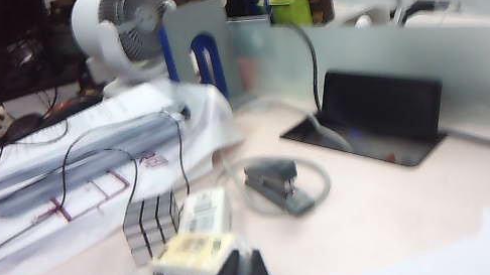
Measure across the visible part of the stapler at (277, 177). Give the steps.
Physical size: about 9.7 cm
Endpoints: (256, 164), (314, 202)
Apparent size = sqrt((314 - 256)^2 + (202 - 164)^2) = 69 px
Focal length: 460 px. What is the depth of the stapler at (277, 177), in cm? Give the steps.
Distance from the camera = focal length * physical size / apparent size = 460 * 9.7 / 69 = 64.7 cm
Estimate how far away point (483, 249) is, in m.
0.465
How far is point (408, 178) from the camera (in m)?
0.610
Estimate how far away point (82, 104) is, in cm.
110.6
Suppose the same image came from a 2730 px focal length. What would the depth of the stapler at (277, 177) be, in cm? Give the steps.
Distance from the camera = focal length * physical size / apparent size = 2730 * 9.7 / 69 = 383.8 cm
